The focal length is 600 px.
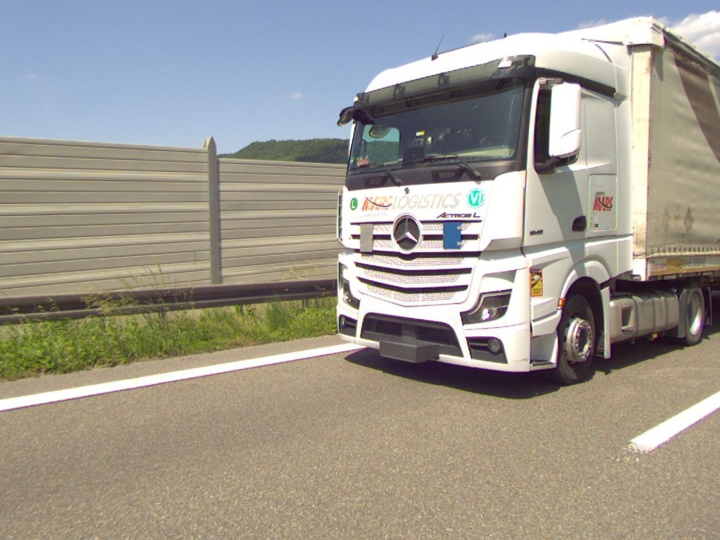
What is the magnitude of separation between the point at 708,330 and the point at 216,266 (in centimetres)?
765

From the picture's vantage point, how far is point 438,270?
6.57 meters

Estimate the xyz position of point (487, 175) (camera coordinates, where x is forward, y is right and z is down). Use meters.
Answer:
(5.93, 1.21, -0.88)

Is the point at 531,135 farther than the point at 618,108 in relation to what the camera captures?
No

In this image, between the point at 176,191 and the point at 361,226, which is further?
the point at 176,191

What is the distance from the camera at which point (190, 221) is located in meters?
10.1

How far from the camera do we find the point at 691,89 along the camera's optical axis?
8458mm

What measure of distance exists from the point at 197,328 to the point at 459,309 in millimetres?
3409

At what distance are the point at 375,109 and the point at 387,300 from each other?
2.29m

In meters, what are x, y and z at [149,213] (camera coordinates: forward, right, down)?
(9.48, -3.47, -0.90)

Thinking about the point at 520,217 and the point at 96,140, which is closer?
the point at 520,217

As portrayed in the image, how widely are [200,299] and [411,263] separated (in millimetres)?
3081

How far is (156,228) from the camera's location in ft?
31.5

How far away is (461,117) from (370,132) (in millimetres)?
1648

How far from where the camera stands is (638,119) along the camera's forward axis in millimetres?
7698

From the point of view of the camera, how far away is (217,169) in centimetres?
1034

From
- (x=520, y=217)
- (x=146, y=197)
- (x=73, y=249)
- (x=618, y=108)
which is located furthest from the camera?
(x=146, y=197)

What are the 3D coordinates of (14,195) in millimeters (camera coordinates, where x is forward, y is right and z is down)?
(7913, -4904, -1002)

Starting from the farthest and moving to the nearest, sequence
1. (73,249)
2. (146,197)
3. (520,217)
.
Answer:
(146,197) > (73,249) > (520,217)

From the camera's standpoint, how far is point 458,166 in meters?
6.11

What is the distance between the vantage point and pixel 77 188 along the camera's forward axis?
856 centimetres

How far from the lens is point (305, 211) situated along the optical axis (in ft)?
39.4

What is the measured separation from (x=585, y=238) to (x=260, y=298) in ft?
14.5
